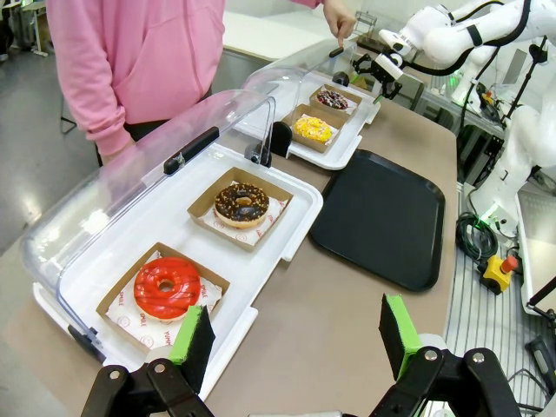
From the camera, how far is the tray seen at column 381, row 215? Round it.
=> I'd estimate 62 cm.
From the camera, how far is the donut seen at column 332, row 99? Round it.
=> I'd estimate 86 cm.
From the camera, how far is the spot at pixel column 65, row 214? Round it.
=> I'd estimate 28 cm.
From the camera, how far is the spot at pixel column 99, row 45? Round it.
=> I'd estimate 46 cm.
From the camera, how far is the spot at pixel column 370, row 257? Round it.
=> I'd estimate 55 cm.
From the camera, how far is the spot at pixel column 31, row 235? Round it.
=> I'd estimate 26 cm.
